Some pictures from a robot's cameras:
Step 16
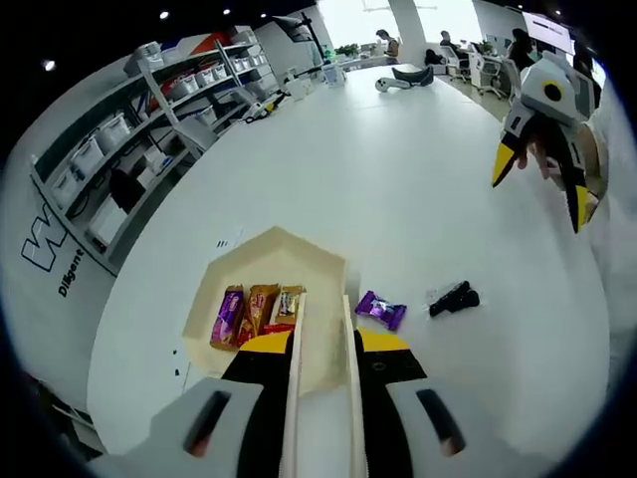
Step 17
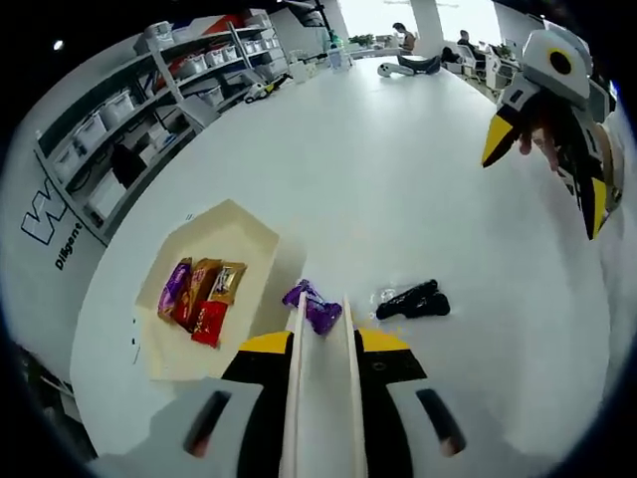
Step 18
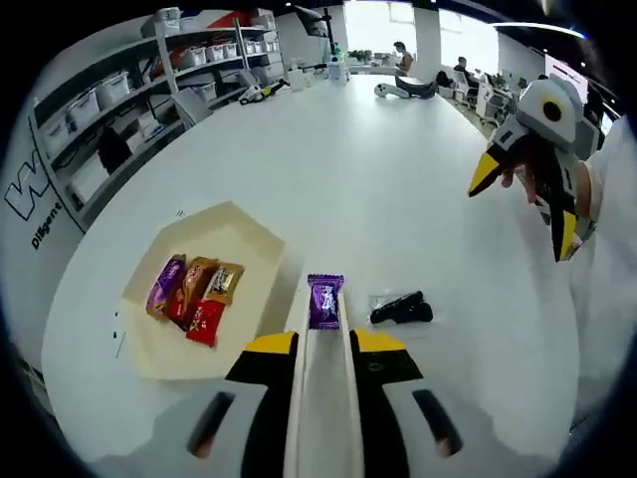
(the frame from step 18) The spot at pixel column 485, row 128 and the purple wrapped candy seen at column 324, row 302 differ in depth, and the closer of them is the purple wrapped candy seen at column 324, row 302.
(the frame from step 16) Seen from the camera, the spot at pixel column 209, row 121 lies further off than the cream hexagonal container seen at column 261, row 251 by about 1.887 metres.
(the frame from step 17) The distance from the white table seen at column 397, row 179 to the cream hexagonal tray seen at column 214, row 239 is 0.224 metres.
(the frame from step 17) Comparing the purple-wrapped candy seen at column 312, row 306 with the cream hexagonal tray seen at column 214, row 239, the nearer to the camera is the purple-wrapped candy.
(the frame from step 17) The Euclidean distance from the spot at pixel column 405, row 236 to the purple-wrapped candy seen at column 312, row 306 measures 0.096 metres.
